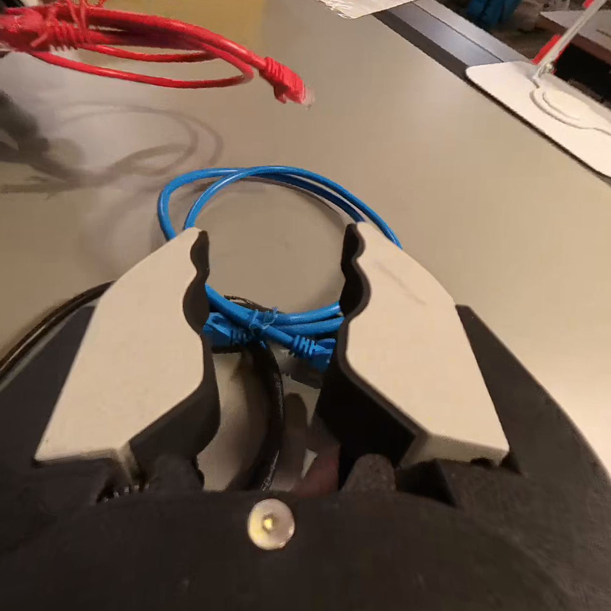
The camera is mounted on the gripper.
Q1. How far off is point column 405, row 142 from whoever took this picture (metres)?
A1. Estimated at 0.362 m.

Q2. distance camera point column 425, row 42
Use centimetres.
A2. About 51.2 cm from the camera.

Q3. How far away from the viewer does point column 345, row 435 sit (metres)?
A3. The depth is 0.082 m.

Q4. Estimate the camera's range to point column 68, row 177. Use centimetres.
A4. I'd say 24.0 cm.

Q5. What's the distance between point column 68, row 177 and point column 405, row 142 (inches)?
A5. Looks like 11.5 in.

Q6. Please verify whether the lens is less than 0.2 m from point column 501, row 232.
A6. Nope.

